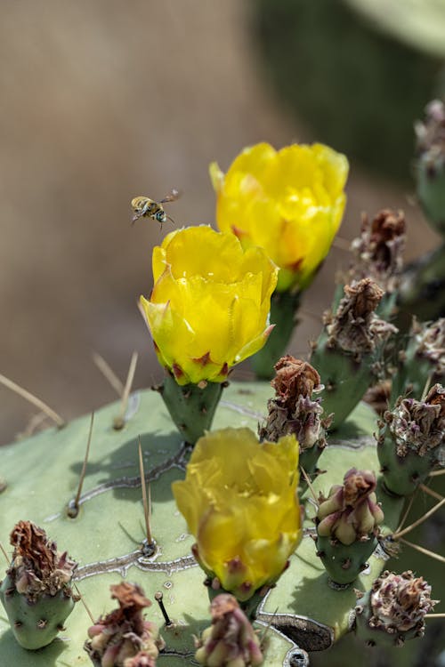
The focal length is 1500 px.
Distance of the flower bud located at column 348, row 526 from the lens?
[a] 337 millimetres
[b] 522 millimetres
[b]
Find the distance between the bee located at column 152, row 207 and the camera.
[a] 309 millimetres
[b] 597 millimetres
[b]
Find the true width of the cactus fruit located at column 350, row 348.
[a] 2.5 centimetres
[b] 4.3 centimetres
[a]
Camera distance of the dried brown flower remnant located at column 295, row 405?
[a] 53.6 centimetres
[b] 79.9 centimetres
[a]
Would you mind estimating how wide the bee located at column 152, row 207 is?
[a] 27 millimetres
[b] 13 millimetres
[b]
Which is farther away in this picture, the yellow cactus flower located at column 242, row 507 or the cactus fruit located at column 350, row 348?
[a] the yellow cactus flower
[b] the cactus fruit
[b]
